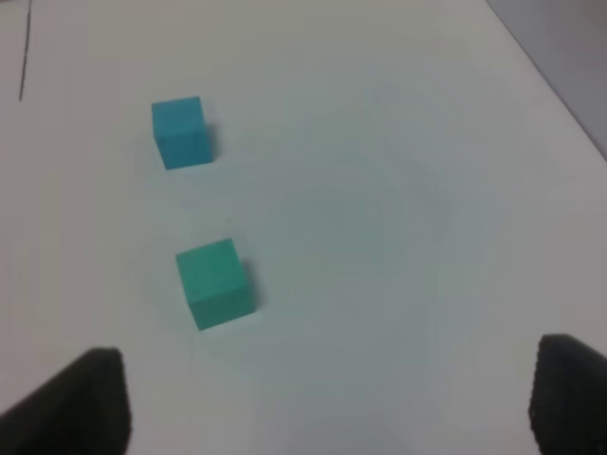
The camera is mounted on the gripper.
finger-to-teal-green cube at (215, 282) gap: 235mm
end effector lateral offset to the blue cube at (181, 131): 85mm left
